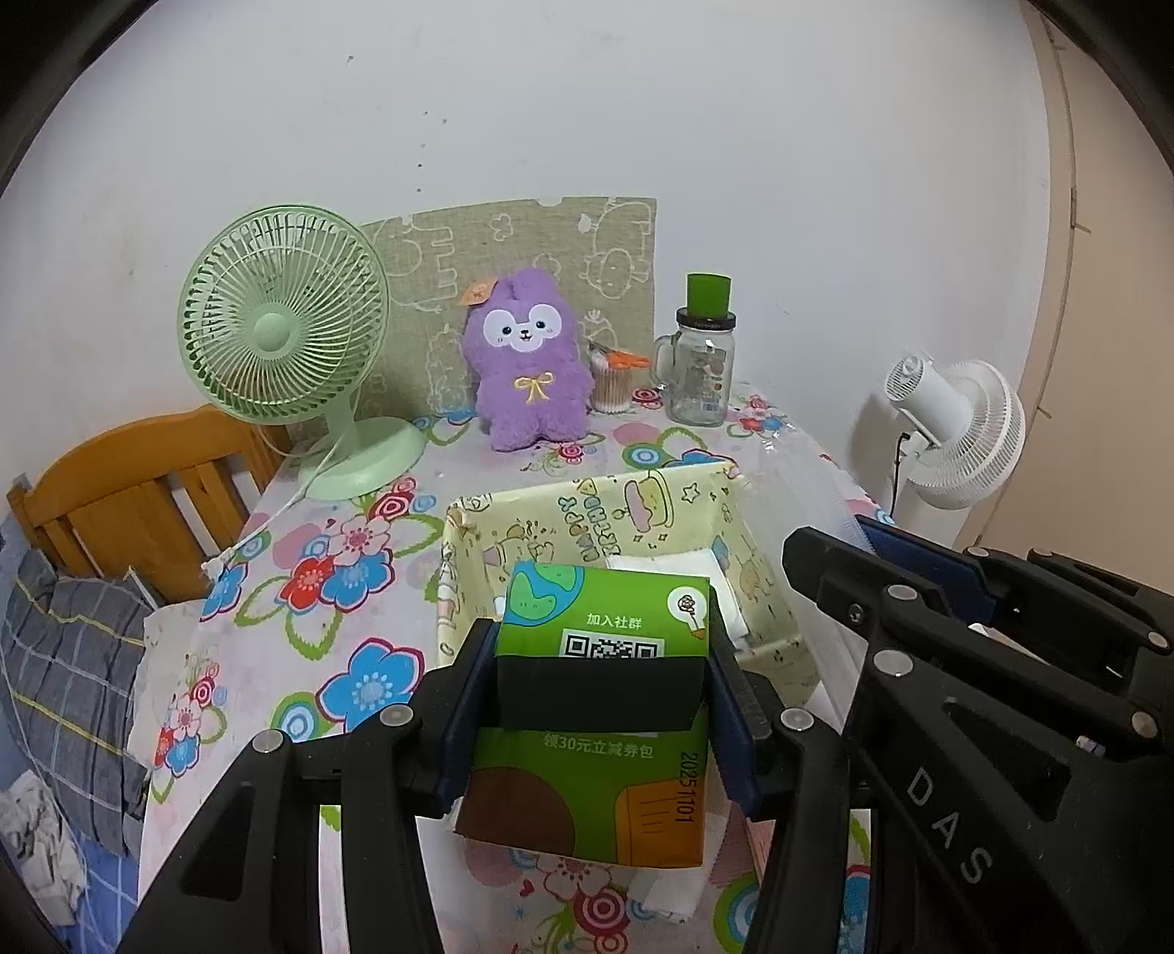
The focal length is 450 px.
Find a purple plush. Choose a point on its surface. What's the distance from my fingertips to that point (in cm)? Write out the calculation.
Where the fingertips would meet: at (590, 630), depth ≈ 13.1 cm
Purple plush: at (519, 339), depth ≈ 48.1 cm
Forward = object depth - fingertip depth = 48.1 - 13.1 = 35.0 cm
Right of the fingertips ≈ -8.1 cm
Down from the fingertips ≈ -23.1 cm
Straight-line distance = sqrt(forward^2 + right^2 + down^2) = sqrt(35.0^2 + (-8.1)^2 + (-23.1)^2) = 42.7 cm
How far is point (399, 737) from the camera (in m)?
0.067
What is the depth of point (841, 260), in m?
0.575
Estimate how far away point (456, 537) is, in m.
0.259
